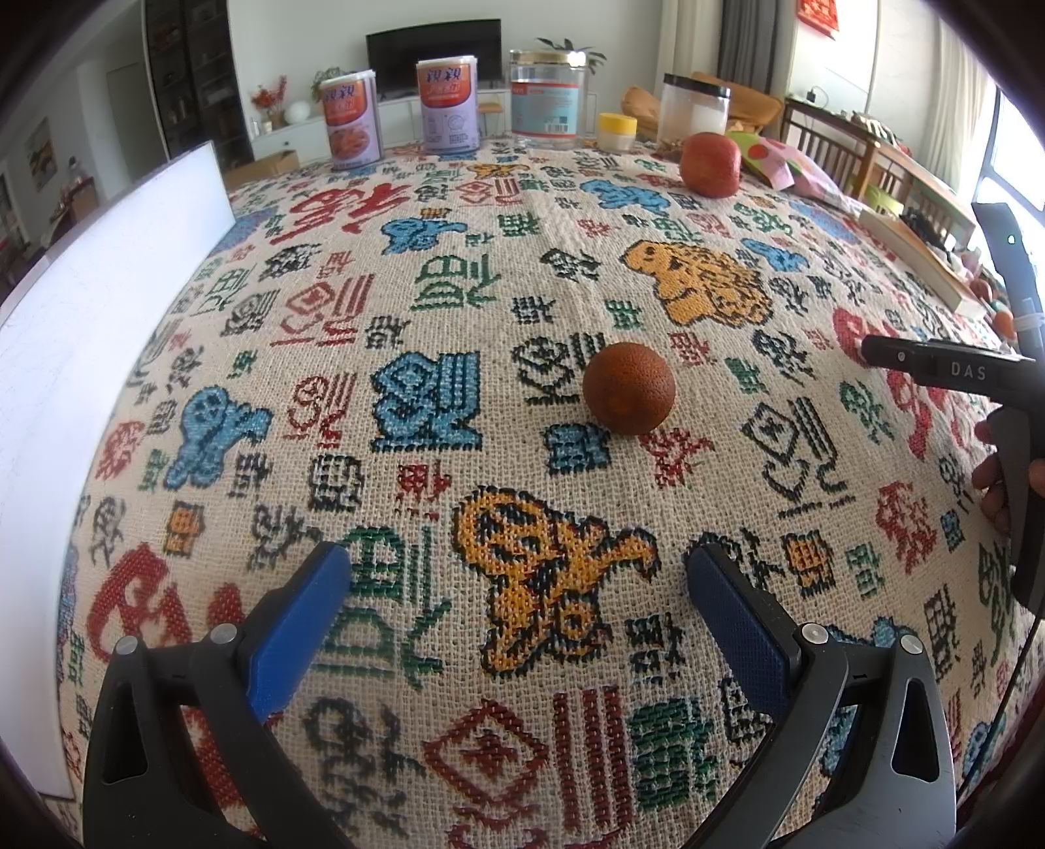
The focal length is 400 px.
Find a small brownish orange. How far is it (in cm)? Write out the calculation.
Location: (629, 387)
Endpoints: (600, 350), (657, 427)
Span in the image = √((657 − 600)² + (427 − 350)²) = 96 px
Actual span ≈ 3.1 cm
Depth = focal length × actual span / span in the image = 400 × 3.1 / 96 = 12.9 cm
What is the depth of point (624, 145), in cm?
37.5
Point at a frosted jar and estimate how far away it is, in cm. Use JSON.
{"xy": [694, 108], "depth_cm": 32.6}
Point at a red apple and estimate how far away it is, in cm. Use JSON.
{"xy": [710, 165], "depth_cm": 26.8}
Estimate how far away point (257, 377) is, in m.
0.16
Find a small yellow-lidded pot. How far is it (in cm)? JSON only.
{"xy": [618, 131], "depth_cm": 36.1}
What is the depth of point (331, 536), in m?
0.12
